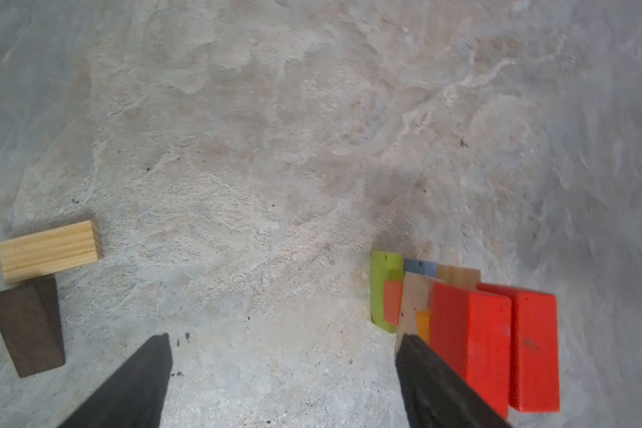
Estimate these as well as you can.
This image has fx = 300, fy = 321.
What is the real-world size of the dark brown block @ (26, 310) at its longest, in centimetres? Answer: 6.3 centimetres
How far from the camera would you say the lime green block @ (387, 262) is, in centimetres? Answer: 25.5 centimetres
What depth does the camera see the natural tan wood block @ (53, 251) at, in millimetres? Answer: 218 millimetres
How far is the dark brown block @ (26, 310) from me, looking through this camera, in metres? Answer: 0.204 metres
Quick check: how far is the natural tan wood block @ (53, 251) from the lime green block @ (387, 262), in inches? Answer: 10.2 inches
